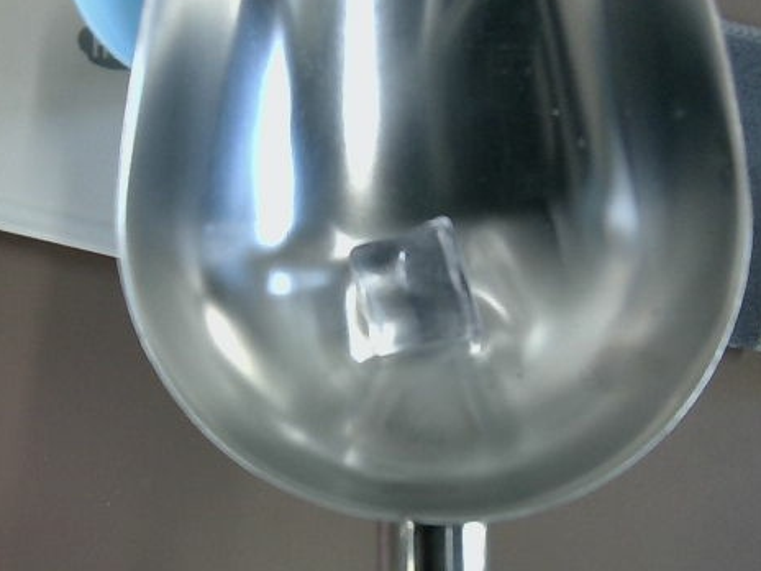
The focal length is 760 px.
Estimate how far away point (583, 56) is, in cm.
14.5
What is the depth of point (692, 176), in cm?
14.1
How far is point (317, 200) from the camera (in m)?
0.15
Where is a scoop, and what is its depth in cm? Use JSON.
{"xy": [433, 233], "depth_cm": 15.4}
